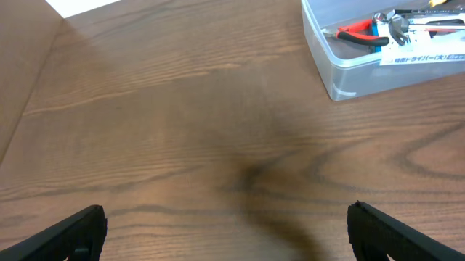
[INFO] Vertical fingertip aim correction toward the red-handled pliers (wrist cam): Up.
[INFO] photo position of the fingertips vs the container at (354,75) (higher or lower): Lower.
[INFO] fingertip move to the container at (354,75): 14.7 cm to the right, then 0.6 cm up, then 21.8 cm forward.
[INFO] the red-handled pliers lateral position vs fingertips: 18.0 cm to the right.
